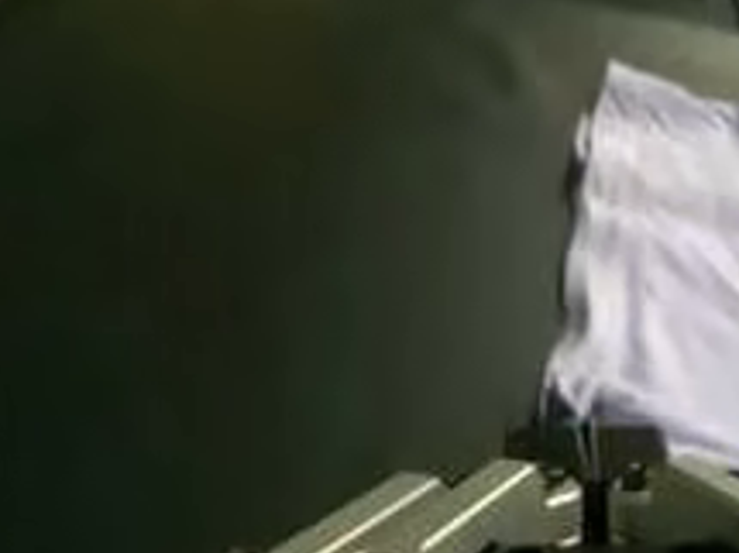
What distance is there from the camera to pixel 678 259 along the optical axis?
420 mm

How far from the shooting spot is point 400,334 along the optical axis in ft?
1.205

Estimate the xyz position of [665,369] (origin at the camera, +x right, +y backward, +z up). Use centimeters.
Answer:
(9.6, -36.0, -3.0)

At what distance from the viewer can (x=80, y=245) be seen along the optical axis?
1.282ft

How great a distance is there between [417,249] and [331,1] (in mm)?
244

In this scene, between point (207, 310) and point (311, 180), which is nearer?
point (207, 310)

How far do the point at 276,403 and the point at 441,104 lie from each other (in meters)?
0.222

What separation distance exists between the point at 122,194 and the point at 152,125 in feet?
0.188

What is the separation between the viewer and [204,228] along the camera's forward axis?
0.409m

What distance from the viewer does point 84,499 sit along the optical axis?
0.974ft

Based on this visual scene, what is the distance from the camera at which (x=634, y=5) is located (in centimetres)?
314.9

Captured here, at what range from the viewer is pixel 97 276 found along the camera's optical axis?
0.377m

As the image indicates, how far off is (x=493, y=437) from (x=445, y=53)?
0.931 ft

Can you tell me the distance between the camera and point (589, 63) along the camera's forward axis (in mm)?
575

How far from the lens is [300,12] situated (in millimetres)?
588

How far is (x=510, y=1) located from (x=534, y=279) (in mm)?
281

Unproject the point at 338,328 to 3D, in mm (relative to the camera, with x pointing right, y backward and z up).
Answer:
(-8, -368, -16)

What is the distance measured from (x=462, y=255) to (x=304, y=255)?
0.186 ft

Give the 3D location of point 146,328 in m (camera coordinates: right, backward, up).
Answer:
(-0.066, -0.357, -0.015)
